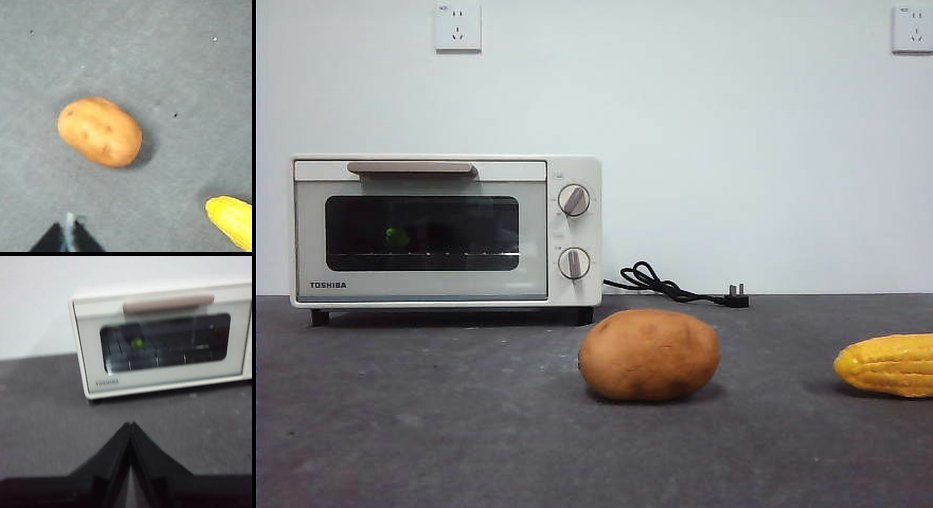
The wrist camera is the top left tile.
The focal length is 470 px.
How much does the potato at (100, 133) measure along its longest side?
9.0 cm
Judging by the image, how wide do you think the potato at (100, 133) is?
6.1 cm
Tell me the distance between the camera and the potato at (100, 133).
45.9 cm
